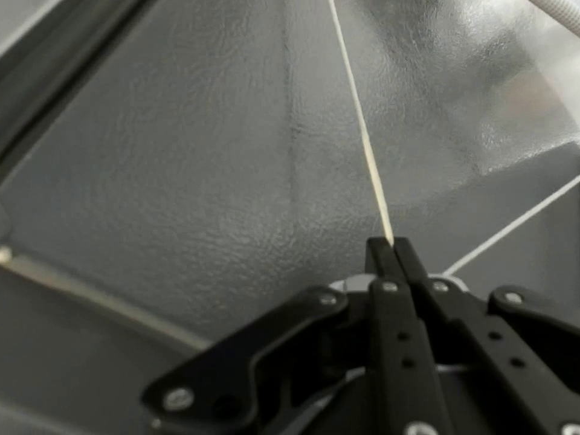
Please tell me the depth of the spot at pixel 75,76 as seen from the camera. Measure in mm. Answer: That's 153 millimetres.
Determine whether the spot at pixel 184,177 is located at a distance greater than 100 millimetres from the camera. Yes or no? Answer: yes
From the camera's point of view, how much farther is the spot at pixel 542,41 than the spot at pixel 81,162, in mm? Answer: 279 millimetres.
